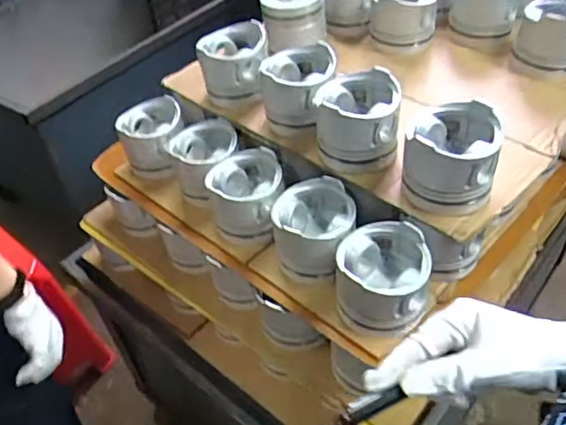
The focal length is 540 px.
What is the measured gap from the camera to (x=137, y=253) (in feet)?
2.931

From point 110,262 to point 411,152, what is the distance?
668mm

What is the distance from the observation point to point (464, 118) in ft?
2.075

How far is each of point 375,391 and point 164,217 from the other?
503mm

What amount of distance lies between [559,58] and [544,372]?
1.874ft

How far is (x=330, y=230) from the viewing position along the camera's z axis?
2.156 feet

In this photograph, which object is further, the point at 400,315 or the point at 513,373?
the point at 400,315

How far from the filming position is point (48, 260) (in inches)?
88.29

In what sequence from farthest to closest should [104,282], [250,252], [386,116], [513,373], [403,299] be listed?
1. [104,282]
2. [250,252]
3. [386,116]
4. [403,299]
5. [513,373]

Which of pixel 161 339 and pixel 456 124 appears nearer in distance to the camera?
pixel 456 124

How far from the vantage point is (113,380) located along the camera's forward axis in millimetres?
1615

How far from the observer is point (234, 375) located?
2.781ft

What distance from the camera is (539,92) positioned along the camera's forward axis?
81.6 cm

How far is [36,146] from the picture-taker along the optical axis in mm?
2011

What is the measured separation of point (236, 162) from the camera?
761 mm

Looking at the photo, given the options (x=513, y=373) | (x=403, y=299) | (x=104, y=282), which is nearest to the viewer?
(x=513, y=373)

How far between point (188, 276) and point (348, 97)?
36.6 centimetres

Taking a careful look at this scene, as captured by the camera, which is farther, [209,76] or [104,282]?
[104,282]

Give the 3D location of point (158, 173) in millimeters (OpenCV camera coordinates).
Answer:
(-198, -62, 868)

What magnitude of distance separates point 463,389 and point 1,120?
196.2 centimetres

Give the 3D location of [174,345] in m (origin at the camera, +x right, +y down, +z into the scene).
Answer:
(-0.179, 0.219, 0.896)

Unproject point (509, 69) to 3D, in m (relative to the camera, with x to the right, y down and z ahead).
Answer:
(0.348, -0.220, 0.834)

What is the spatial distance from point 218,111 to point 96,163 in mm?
247
